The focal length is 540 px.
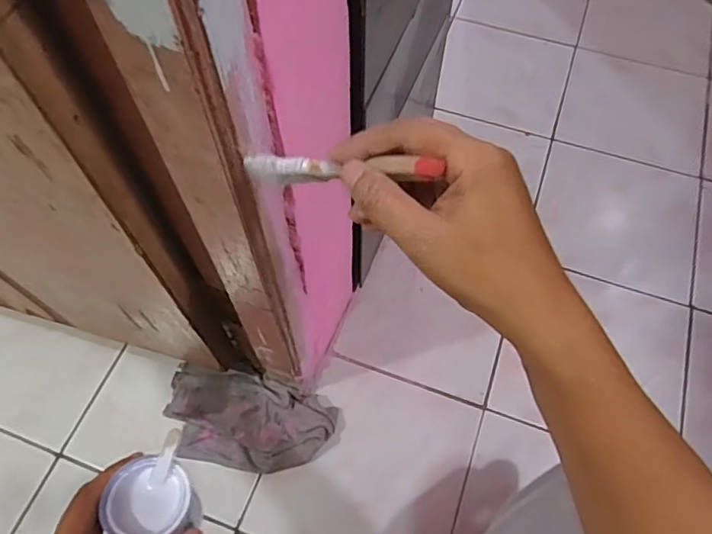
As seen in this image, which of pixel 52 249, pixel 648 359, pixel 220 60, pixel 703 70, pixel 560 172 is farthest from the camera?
pixel 703 70

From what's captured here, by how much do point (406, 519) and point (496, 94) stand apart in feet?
2.898

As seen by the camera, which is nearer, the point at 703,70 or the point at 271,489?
the point at 271,489

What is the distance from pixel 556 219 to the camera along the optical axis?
1052mm

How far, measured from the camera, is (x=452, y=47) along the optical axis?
1.257 m

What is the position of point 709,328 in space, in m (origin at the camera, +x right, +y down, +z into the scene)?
(0.633, 0.110, 0.971)

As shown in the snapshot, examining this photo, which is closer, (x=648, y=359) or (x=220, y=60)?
(x=220, y=60)

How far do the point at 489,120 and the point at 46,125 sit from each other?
3.140 ft

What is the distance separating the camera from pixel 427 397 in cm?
89.1

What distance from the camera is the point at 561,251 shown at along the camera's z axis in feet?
3.434

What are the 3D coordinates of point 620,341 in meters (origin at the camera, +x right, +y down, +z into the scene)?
(0.458, 0.128, 0.936)

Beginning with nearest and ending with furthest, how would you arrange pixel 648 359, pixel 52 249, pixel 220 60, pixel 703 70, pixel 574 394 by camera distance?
pixel 574 394 < pixel 220 60 < pixel 52 249 < pixel 648 359 < pixel 703 70

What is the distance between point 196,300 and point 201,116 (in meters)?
0.341

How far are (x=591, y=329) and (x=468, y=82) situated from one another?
1.051 m

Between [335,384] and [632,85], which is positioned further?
[632,85]

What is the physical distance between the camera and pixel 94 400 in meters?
0.878

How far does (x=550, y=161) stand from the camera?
3.600ft

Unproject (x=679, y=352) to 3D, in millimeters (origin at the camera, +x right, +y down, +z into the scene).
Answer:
(544, 143, 911)

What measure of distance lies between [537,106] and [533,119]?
1.84 inches

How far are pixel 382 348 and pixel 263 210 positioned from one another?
1.721 ft

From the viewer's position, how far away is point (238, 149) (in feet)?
1.214

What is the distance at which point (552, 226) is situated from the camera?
3.427 feet

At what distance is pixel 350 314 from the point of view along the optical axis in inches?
37.13
